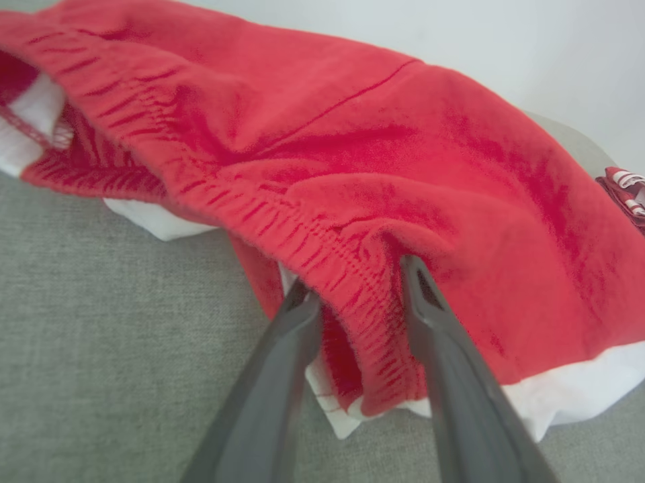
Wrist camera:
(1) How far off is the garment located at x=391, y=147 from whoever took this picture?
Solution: 5.3 inches
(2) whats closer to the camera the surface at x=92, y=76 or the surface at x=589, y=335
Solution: the surface at x=92, y=76
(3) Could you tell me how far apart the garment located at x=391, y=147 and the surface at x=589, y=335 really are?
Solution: 5.9 inches
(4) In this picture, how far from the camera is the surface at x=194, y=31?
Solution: 4.9 inches
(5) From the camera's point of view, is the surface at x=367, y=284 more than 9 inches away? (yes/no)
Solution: no
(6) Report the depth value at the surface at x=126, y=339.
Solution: 4.4 inches
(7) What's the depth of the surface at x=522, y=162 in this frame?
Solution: 5.9 inches
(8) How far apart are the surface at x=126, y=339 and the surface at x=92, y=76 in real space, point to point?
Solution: 3.2 inches
